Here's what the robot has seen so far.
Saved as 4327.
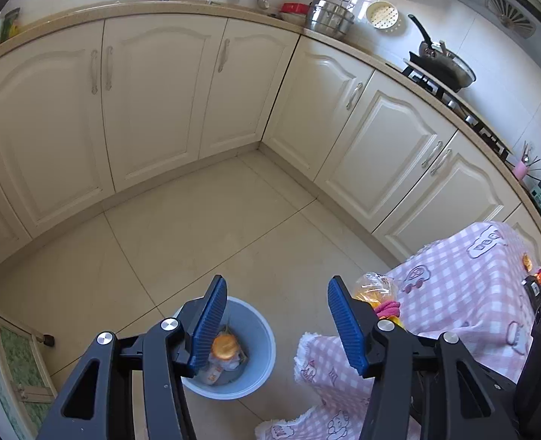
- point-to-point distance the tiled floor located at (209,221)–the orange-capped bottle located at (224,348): 21 inches
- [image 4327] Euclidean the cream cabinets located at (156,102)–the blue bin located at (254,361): 34 inches
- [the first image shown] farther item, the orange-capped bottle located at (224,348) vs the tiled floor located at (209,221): the tiled floor
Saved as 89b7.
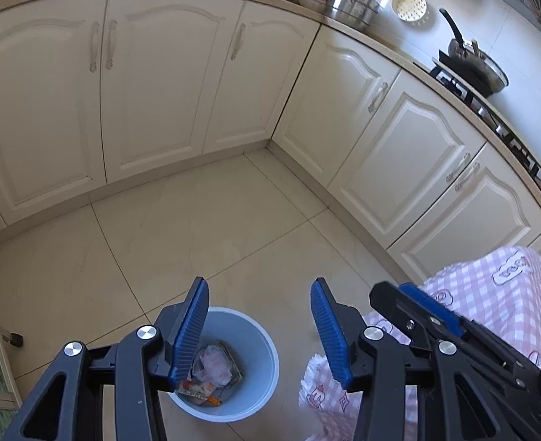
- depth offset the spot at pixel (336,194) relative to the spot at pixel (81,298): 23 inches
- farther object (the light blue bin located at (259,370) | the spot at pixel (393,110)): the spot at pixel (393,110)
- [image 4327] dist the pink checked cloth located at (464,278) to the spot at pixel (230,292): 28 inches
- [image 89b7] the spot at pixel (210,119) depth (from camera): 37 inches
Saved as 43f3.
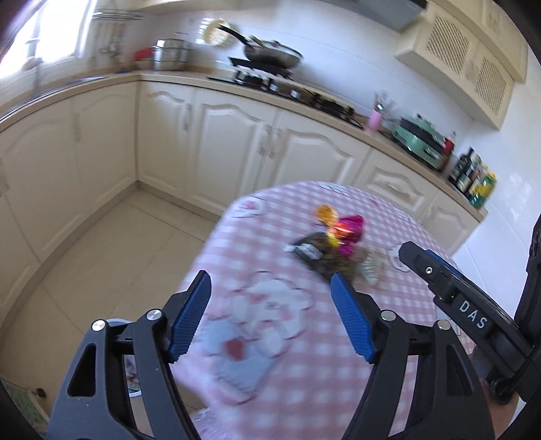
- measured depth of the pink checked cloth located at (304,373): 6 inches
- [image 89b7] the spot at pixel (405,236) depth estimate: 40 inches
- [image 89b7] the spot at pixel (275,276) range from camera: 37 inches
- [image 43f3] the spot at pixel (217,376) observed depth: 5 inches
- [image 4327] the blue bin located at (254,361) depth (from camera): 21 inches
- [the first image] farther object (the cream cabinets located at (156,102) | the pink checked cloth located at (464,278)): the cream cabinets
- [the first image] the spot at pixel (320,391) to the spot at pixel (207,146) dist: 41 inches
